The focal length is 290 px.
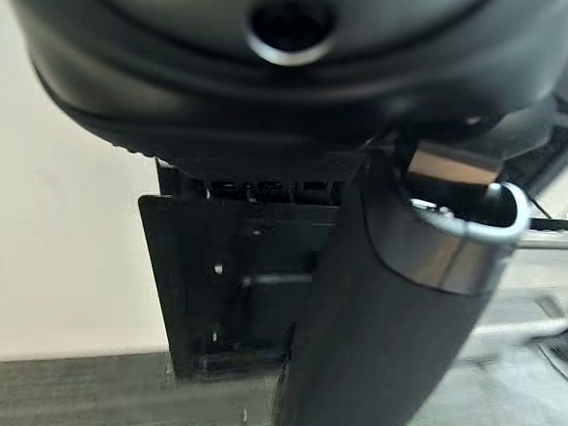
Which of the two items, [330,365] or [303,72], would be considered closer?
[303,72]

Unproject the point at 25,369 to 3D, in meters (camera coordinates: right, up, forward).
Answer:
(-0.511, -0.310, 0.569)

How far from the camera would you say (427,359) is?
0.065 metres

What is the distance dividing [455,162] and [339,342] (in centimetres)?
5.0

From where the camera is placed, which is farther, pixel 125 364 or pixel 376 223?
pixel 125 364

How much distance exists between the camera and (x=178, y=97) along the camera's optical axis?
5.3 centimetres

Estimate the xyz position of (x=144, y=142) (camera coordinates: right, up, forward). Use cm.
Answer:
(-2.9, 1.5, 6.4)

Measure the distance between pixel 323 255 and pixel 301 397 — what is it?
0.049 m

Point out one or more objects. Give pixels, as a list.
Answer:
- dark dishwasher (223,288)

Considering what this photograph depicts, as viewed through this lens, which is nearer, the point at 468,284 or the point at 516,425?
the point at 468,284

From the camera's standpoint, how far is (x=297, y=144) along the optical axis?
6.1 centimetres

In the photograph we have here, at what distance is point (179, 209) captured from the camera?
5.37 inches

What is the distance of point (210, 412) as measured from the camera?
1.869 feet

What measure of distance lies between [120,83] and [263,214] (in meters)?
0.089

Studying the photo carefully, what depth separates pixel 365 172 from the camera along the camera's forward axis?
6.3cm

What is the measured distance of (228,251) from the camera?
152 millimetres

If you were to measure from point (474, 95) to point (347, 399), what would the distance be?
81 mm

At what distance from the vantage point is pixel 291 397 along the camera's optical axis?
0.092 m
